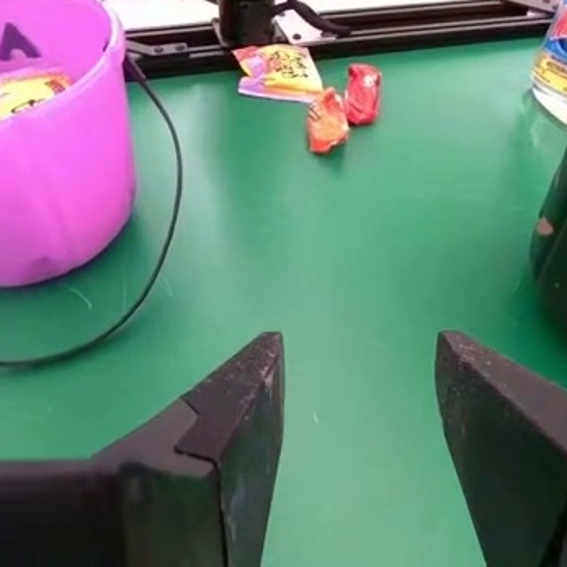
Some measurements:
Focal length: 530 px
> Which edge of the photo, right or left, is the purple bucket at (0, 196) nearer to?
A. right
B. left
B
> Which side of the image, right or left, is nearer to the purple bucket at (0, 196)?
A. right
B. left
B
